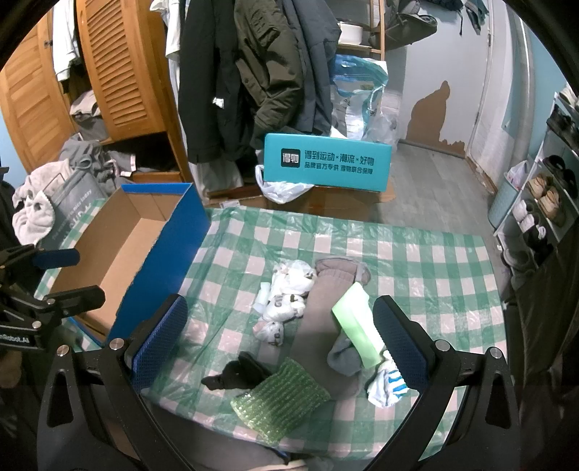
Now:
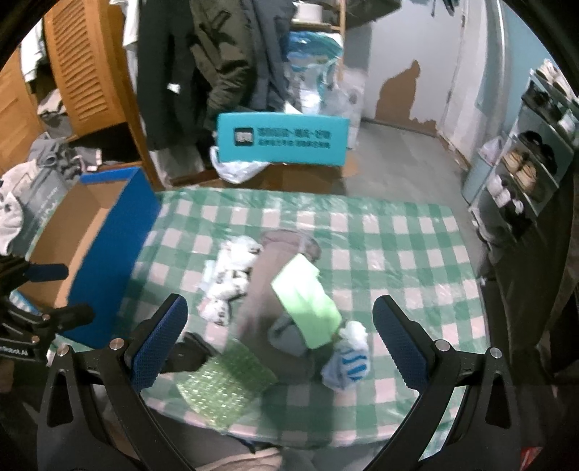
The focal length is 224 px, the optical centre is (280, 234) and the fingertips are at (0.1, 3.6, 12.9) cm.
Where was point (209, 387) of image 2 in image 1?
[263, 404]
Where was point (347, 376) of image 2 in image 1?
[392, 394]
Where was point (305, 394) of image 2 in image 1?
[351, 410]
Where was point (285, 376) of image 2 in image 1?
[336, 394]
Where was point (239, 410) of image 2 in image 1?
[290, 425]
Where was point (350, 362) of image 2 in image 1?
[395, 380]
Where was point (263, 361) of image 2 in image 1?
[317, 380]
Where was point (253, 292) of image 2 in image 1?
[309, 316]
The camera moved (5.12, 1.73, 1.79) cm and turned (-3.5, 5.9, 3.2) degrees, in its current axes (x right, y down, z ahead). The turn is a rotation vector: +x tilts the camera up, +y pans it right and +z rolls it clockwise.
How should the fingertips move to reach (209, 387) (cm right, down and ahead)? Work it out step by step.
Same point in image 1: (263, 404)
Lens distortion: too large to triangulate
Depth ≈ 21.0 cm
Right of the camera ≈ -8.4 cm
Down from the camera ≈ 18.1 cm
Offset = (right, down, depth) − fingertips = (-8.4, 18.1, 21.0) − (0.1, 3.6, 12.9) = (-8.5, 14.5, 8.1) cm
Would the fingertips close on that exact spot? no
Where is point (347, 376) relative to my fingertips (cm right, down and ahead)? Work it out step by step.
Same point in image 1: (392, 394)
Lens distortion: too large to triangulate
Depth ≈ 19.7 cm
Right of the camera ≈ 7.2 cm
Down from the camera ≈ 15.3 cm
Offset = (right, down, depth) − fingertips = (7.2, 15.3, 19.7) − (0.1, 3.6, 12.9) = (7.1, 11.7, 6.8) cm
Would the fingertips close on that exact spot? no
